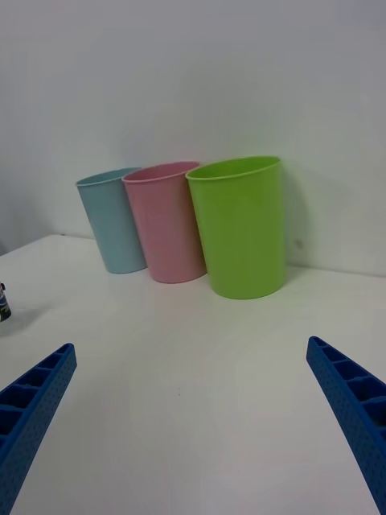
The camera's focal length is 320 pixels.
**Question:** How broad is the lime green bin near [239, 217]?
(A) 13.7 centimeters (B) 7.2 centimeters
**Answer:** A

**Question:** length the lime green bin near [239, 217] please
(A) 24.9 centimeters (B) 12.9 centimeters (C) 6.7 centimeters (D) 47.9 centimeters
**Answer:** A

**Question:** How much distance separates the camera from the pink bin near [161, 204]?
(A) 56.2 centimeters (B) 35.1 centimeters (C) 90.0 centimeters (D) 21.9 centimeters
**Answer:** A

